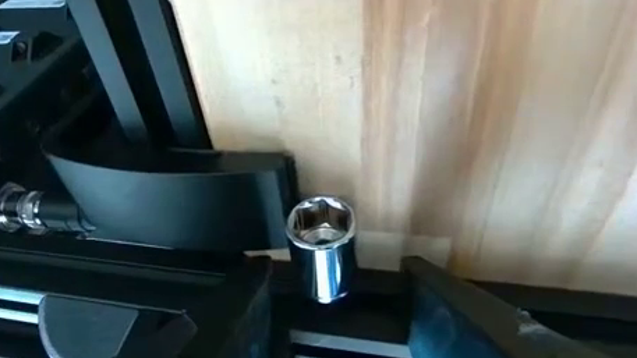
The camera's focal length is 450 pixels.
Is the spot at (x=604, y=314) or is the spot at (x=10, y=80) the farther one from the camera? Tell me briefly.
The spot at (x=10, y=80) is more distant.
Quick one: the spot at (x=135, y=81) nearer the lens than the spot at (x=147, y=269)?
yes
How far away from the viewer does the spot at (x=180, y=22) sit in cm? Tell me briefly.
Looks like 7.3 cm.
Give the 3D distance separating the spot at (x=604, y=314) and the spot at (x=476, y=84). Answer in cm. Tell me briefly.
Looks like 5.6 cm.
